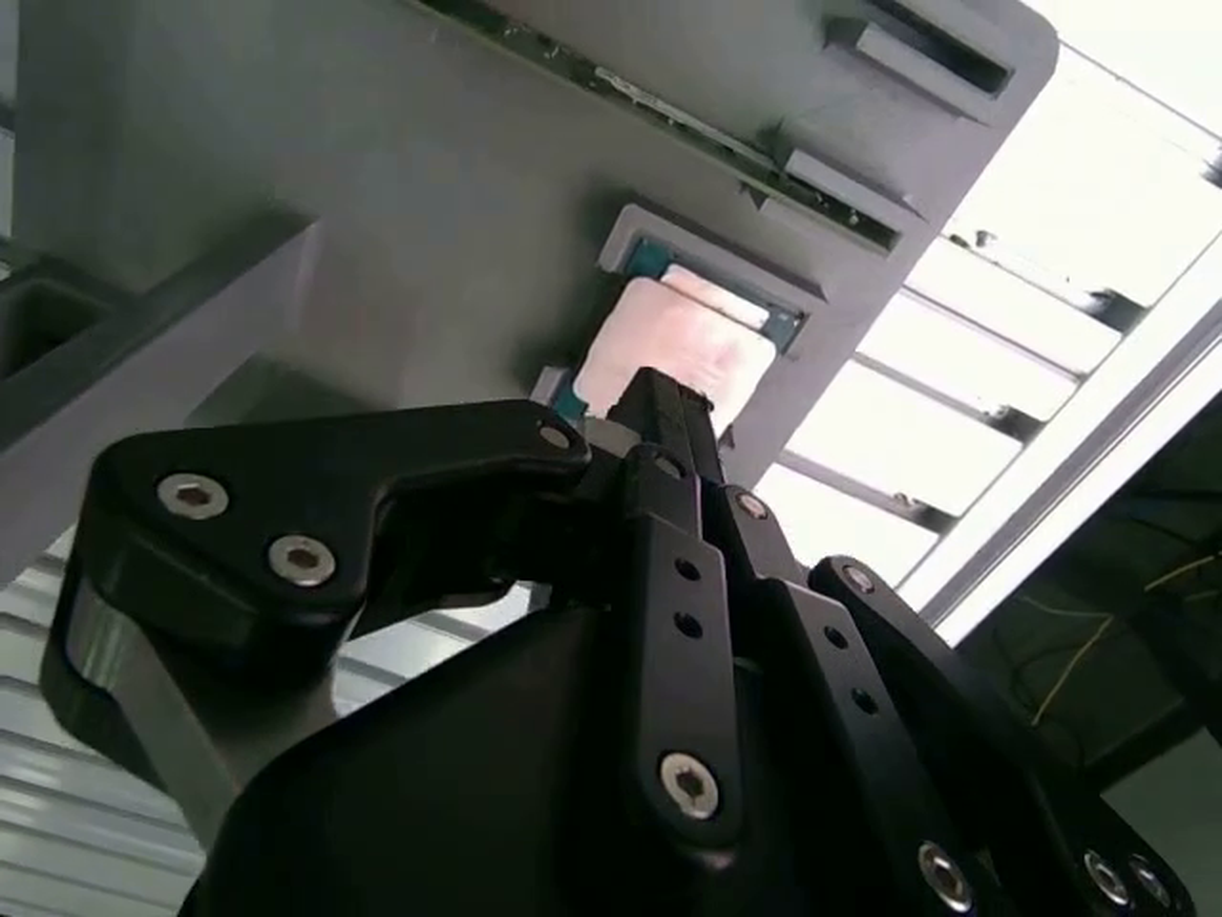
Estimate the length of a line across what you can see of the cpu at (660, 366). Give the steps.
True size ~ 4.3 cm
Edge pixels: (598, 334), (742, 409)
Size in the image = sqrt((742 - 598)**2 + (409 - 334)**2) = 162 px
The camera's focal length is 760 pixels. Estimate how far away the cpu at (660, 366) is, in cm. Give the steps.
Distance from the camera = focal length * true size / size in the image = 760 * 4.3 / 162 = 20.2 cm
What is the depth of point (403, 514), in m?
0.094
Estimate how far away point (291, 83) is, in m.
0.178
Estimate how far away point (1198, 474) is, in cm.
113.9
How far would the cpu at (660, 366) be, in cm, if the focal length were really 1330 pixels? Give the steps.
Distance from the camera = focal length * true size / size in the image = 1330 * 4.3 / 162 = 35.3 cm
